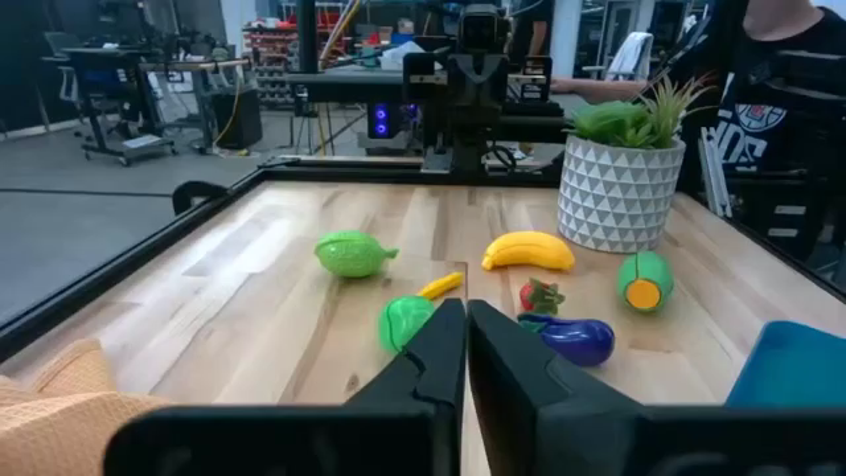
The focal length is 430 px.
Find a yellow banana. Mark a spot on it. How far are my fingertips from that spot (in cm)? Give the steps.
Where the fingertips would meet: at (466, 317), depth ≈ 11.0 cm
Yellow banana: at (536, 249), depth ≈ 46.6 cm
Ahead = object depth - fingertip depth = 46.6 - 11.0 = 35.6 cm
Right of the fingertips ≈ 10.9 cm
Down from the fingertips ≈ -1.1 cm
Distance = √(ahead² + right² + down²) = √(35.6² + 10.9² + (-1.1)²) = 37.2 cm
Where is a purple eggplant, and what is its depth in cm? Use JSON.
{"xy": [579, 337], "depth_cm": 32.7}
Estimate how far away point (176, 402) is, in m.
0.293
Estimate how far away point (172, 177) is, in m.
3.074
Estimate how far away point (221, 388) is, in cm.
31.0
